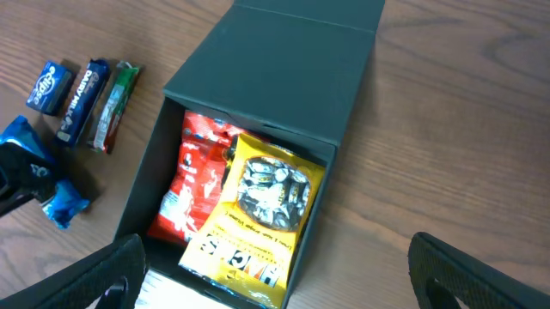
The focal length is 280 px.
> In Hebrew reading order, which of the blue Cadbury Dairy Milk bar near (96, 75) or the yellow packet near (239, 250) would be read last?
The blue Cadbury Dairy Milk bar.
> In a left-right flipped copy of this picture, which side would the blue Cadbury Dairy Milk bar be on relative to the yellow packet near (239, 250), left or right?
Right.
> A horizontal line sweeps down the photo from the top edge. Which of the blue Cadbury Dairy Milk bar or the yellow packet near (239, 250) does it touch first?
The blue Cadbury Dairy Milk bar.
